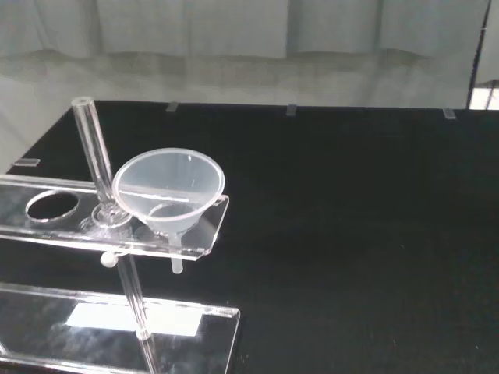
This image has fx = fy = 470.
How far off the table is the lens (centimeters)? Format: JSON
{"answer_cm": 43.7}
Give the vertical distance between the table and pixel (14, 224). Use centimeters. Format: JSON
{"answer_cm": 17.9}
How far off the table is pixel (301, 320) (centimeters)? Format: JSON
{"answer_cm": 0.0}
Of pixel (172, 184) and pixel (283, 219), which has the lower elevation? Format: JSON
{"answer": "pixel (283, 219)"}
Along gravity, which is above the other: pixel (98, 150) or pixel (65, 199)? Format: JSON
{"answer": "pixel (98, 150)"}
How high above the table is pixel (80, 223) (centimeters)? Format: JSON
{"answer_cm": 17.9}
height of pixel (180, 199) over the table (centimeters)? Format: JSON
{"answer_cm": 18.4}
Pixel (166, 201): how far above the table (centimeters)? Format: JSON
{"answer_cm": 18.2}
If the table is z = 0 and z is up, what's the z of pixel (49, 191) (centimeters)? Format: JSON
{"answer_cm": 17.8}
